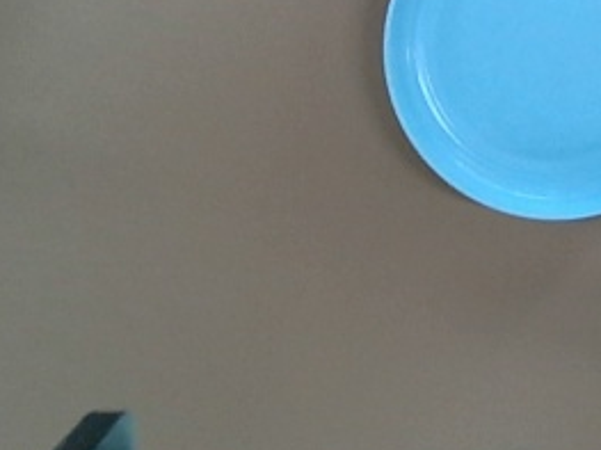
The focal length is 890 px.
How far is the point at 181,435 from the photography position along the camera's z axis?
0.611 metres

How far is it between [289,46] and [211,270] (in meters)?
0.149

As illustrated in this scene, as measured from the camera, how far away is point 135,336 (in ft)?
1.951

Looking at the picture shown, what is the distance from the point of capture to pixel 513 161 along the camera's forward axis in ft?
1.685

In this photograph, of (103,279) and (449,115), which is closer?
(449,115)

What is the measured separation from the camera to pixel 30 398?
2.034 ft

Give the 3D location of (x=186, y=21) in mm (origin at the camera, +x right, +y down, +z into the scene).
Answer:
(-66, -120, 528)

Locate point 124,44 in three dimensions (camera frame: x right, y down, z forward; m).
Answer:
(-0.102, -0.107, 0.539)

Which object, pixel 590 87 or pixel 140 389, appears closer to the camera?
pixel 590 87

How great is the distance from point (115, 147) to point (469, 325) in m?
0.243

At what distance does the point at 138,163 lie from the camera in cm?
56.0

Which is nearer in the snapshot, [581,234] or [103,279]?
[581,234]

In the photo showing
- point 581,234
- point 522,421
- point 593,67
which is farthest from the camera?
point 522,421

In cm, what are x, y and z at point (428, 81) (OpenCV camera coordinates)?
(7.4, -8.4, 50.6)

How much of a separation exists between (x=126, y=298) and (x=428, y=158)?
212mm

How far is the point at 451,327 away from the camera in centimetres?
55.9

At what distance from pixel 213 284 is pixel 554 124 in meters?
0.232

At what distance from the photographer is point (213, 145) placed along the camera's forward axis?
1.799 feet

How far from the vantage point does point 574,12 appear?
48.3 cm

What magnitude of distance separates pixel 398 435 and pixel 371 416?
0.022m

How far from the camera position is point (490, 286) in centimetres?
54.7

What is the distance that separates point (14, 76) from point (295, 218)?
0.187 m

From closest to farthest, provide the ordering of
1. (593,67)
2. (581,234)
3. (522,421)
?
(593,67)
(581,234)
(522,421)
